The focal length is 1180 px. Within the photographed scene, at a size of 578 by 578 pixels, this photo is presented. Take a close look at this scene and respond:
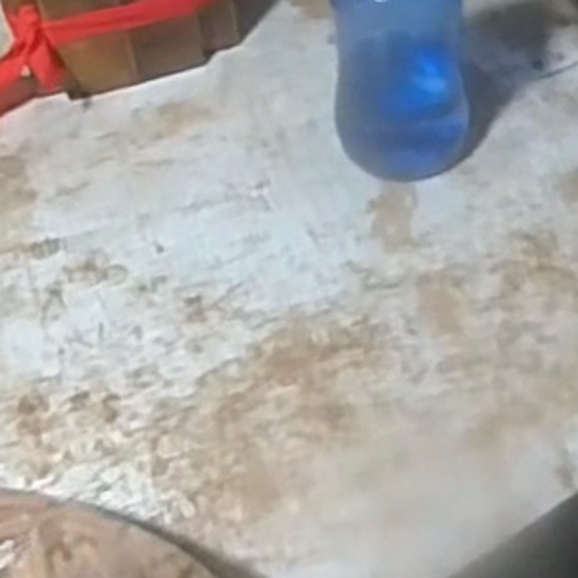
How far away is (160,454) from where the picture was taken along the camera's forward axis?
2.766ft

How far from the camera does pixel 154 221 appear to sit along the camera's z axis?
3.226ft

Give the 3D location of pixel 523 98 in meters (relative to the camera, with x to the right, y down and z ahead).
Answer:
(0.207, -0.168, 1.032)

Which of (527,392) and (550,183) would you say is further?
(550,183)

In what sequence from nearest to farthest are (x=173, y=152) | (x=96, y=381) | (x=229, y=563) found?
(x=229, y=563)
(x=96, y=381)
(x=173, y=152)

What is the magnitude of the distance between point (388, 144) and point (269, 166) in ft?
0.363

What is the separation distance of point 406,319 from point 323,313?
64 mm

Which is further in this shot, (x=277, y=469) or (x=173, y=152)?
(x=173, y=152)

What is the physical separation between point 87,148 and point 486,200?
14.02 inches

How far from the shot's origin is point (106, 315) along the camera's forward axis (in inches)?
36.34

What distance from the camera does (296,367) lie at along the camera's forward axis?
2.892 feet

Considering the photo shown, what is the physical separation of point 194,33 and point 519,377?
0.435m

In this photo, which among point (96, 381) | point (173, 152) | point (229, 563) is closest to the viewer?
point (229, 563)

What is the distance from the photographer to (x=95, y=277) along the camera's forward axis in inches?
37.39

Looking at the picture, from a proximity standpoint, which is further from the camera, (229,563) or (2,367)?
(2,367)

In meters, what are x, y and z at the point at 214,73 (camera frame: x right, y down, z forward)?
(-0.071, -0.203, 1.097)

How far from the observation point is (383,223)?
0.955 metres

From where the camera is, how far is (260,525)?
0.807m

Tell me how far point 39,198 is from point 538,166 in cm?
42.4

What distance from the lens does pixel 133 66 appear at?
106.3 centimetres

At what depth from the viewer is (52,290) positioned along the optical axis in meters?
0.944

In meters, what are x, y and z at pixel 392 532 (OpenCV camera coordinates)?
(0.068, 0.159, 0.795)

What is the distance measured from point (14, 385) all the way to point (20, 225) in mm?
160
